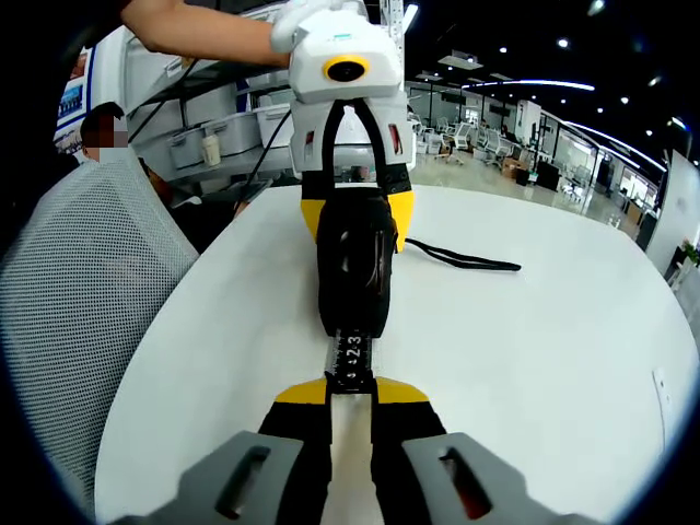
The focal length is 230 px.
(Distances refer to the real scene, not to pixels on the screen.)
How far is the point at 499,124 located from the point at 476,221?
6.178 m

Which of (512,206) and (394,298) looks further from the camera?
(512,206)

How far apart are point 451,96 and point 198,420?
247.60 inches

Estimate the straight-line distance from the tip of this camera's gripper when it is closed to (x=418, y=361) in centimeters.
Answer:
4.3

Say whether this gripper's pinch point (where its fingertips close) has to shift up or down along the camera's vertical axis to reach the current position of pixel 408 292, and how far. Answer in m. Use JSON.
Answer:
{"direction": "up", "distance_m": 0.043}

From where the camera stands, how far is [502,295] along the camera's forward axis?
0.611 feet

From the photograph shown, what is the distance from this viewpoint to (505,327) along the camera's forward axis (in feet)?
0.519

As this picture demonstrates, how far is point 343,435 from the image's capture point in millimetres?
106

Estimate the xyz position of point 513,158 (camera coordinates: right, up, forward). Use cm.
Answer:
(314.4, 222.5, 336.4)

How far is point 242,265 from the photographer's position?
23.0cm

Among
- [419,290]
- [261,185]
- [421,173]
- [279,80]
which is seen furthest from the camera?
[421,173]

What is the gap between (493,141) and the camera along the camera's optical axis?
3506 mm

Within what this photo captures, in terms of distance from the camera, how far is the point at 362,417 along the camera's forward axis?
4.54 inches

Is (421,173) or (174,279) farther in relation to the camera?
(421,173)

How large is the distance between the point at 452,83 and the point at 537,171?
2900mm

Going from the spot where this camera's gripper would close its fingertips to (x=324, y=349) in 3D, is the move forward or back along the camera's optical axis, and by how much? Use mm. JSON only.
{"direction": "forward", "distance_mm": 27}

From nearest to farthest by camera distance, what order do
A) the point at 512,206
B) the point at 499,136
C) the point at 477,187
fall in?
the point at 512,206
the point at 477,187
the point at 499,136

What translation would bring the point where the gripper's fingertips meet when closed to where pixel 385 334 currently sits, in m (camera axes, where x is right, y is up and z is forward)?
(0.019, 0.016, 0.036)

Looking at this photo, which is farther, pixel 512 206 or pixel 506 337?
pixel 512 206

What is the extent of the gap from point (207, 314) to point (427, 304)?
192 millimetres

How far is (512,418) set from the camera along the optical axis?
0.329 feet

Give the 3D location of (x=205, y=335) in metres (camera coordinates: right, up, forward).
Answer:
(-0.122, -0.053, 0.157)

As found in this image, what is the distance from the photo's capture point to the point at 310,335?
16.2cm

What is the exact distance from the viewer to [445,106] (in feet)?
13.832

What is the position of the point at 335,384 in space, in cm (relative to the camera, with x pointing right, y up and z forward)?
(-1.0, -6.2, 11.5)

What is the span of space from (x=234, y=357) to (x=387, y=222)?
140mm

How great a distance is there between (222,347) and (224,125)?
1.281m
